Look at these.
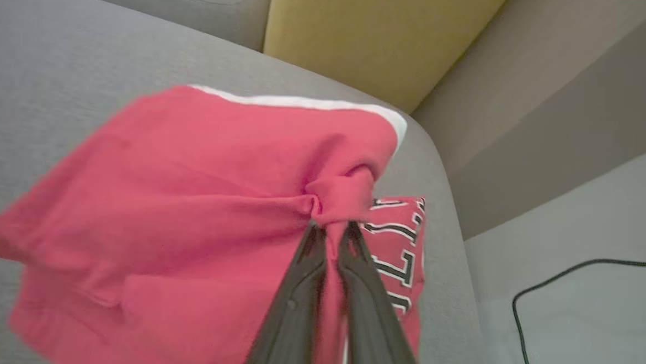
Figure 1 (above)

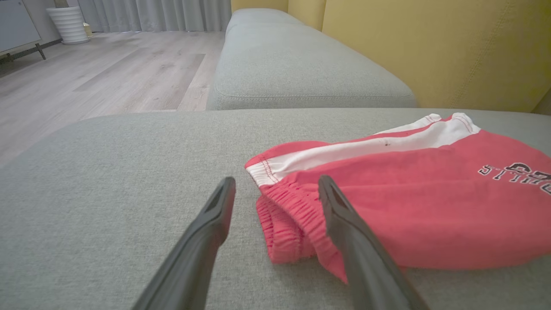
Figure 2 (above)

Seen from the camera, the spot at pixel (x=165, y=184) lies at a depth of 200 mm.
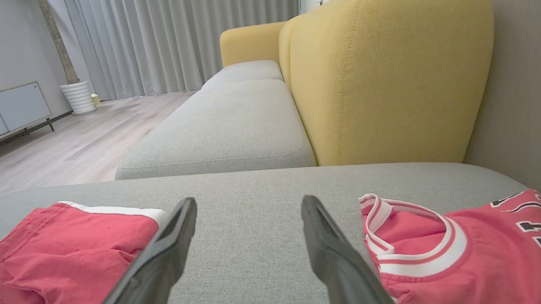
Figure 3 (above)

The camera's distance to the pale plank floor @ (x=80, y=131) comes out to 2391 mm.
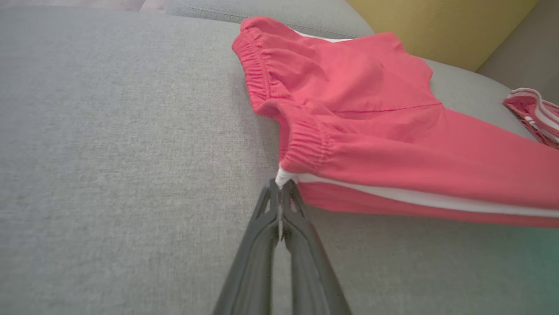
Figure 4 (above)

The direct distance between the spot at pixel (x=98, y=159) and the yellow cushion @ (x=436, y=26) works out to 726 mm.
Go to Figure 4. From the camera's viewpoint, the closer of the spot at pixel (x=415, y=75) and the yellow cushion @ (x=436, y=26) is the spot at pixel (x=415, y=75).
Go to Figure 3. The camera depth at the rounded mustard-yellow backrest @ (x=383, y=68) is 532 mm.
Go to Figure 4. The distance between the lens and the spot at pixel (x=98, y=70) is 185 mm.
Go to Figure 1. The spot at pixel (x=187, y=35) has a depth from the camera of 343 mm.
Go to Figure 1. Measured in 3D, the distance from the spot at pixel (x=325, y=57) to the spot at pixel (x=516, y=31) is 271 mm.
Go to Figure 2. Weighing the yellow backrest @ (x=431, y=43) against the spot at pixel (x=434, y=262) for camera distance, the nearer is the spot at pixel (x=434, y=262).
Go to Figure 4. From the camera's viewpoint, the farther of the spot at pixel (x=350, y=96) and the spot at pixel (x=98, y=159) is the spot at pixel (x=350, y=96).
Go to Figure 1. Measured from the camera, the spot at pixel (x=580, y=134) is 354 mm away.
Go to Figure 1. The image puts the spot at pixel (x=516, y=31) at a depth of 372 mm.
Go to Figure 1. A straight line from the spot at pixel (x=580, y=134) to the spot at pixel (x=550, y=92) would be 92 mm long.
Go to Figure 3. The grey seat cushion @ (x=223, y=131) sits 767 mm from the camera.
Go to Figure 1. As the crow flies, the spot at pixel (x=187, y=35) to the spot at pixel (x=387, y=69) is 290 mm.
